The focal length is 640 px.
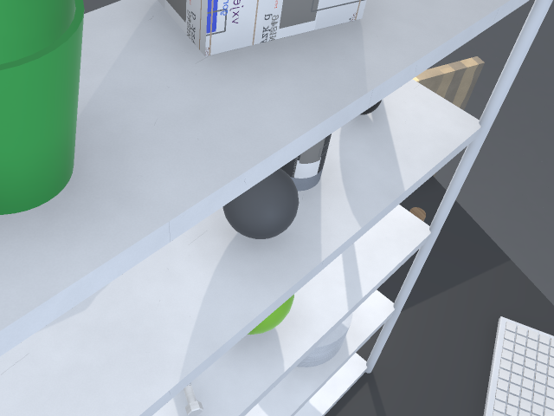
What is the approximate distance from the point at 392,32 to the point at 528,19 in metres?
0.19

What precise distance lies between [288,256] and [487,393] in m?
0.64

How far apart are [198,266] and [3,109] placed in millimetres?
256

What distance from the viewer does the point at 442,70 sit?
3.526ft

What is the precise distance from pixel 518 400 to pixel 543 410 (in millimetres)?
40

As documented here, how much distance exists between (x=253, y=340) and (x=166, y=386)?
0.22 metres

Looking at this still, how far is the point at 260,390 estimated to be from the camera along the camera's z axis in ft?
1.91

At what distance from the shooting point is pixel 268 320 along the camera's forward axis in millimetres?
578

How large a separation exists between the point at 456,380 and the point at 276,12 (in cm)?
78.8

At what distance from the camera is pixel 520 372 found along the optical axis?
100.1 cm

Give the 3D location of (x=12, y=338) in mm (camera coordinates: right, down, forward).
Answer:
(-99, 49, 245)

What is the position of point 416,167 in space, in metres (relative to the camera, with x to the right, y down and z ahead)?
(0.124, -0.036, 0.566)

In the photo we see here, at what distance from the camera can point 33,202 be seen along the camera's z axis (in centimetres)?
27.3

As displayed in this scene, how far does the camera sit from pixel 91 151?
30.3cm

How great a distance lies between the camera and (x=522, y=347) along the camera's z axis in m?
1.03

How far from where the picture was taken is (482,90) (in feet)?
9.20

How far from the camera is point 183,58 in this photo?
36.0cm

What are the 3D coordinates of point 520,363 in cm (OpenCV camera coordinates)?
(38.8, 24.8, 101.1)
